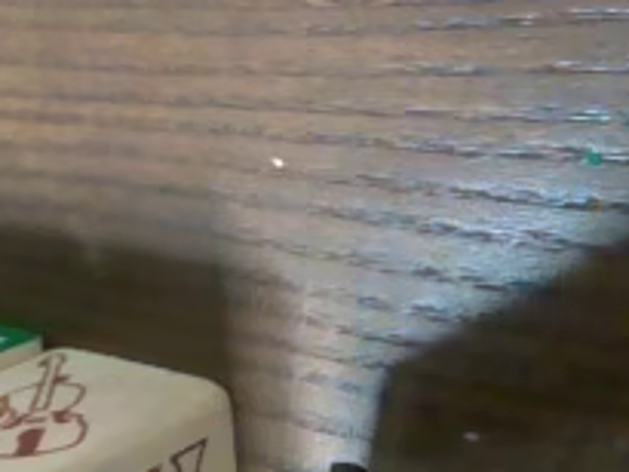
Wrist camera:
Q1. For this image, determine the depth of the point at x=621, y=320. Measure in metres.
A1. 0.085

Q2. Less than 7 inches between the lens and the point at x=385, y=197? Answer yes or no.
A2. yes

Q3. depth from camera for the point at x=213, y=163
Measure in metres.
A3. 0.107

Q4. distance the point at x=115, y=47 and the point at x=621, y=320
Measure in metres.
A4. 0.062

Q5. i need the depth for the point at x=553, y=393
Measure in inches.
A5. 3.5

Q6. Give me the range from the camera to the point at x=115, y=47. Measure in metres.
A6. 0.111

